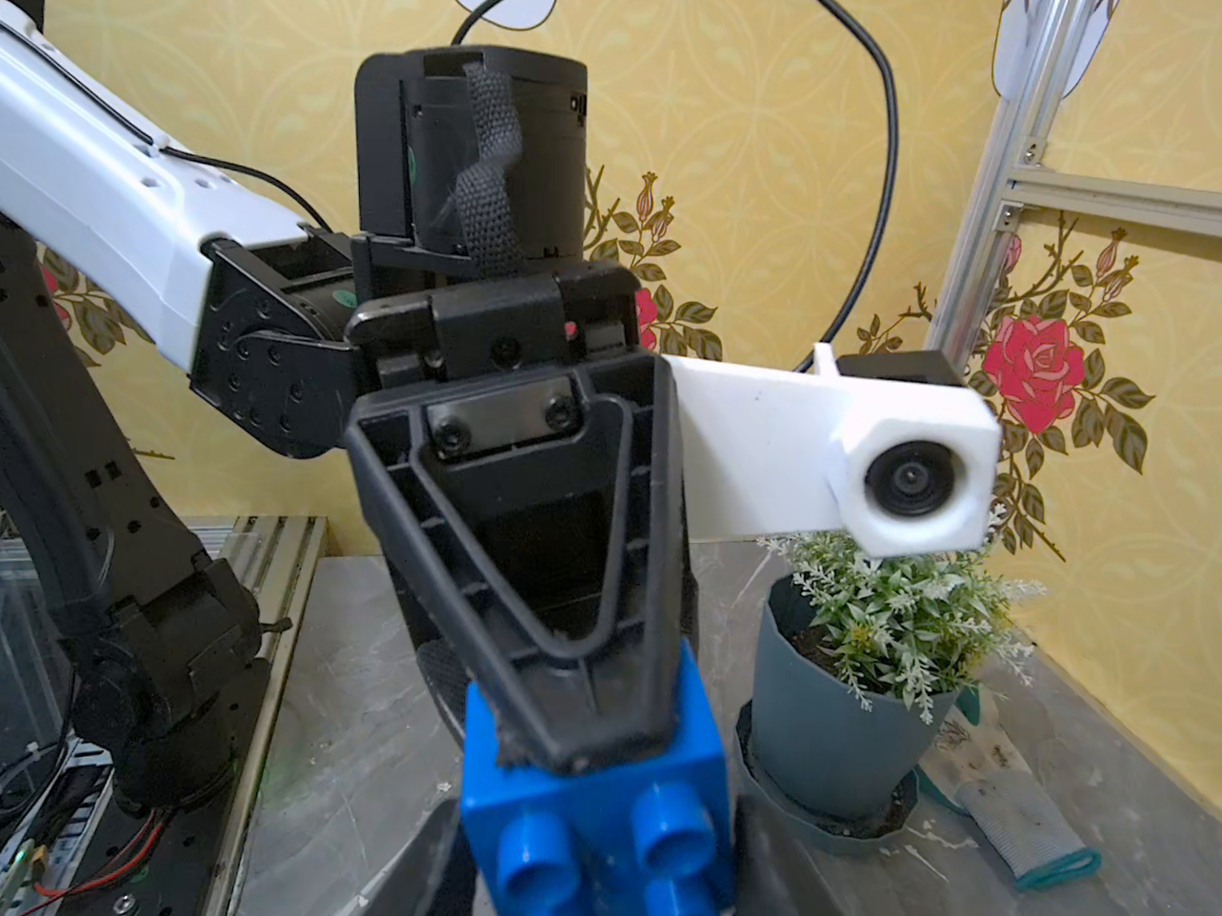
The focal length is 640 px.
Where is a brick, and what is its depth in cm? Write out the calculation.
Pixel: (596, 839)
Edges: (471, 844), (729, 798)
Apparent span = sqrt((729 - 471)^2 + (844 - 798)^2) = 262 px
Real span: about 3.3 cm
Distance = focal length * real span / apparent span = 640 * 3.3 / 262 = 8.1 cm
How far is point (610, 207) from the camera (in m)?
0.659
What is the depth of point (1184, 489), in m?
0.567
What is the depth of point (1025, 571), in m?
0.712
